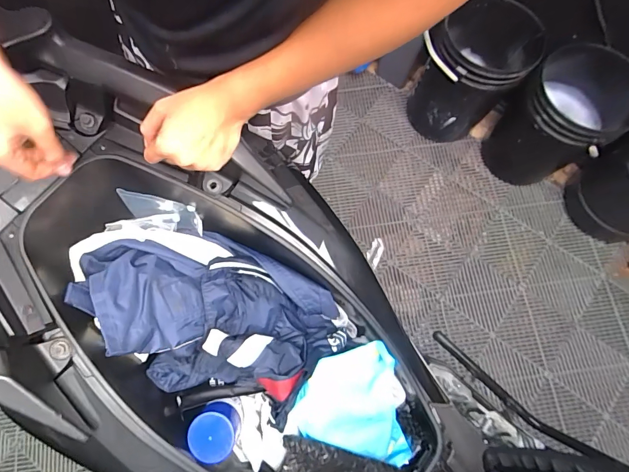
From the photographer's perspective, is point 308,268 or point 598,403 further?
point 598,403

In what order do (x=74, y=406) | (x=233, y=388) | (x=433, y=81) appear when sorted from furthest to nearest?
(x=433, y=81) → (x=233, y=388) → (x=74, y=406)

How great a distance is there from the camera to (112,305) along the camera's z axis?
1.543 ft

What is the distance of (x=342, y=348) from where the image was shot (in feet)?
1.908

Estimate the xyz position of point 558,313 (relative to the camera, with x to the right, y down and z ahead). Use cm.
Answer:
(81.3, 25.9, 135.7)

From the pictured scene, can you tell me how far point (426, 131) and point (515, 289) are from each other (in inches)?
24.73

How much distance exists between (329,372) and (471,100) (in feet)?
3.428

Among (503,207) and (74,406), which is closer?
(74,406)

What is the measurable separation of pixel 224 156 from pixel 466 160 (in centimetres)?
122.9

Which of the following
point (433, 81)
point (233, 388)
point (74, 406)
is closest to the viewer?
point (74, 406)

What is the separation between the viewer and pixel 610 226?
127.5 centimetres

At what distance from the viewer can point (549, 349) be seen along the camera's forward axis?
1.321 m

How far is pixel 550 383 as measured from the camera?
1.290 meters

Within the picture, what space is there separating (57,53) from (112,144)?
124 mm

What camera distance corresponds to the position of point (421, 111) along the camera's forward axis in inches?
52.90

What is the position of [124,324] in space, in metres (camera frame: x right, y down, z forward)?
(-0.245, 0.113, 0.469)

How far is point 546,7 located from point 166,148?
4.007 feet

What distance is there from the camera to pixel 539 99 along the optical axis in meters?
1.126

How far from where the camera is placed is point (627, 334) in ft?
4.394

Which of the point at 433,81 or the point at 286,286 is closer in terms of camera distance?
the point at 286,286

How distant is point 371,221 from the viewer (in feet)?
4.590

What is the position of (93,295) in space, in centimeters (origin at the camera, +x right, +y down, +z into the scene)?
(-28.8, 7.7, 47.1)

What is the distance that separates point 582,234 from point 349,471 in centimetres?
123.7
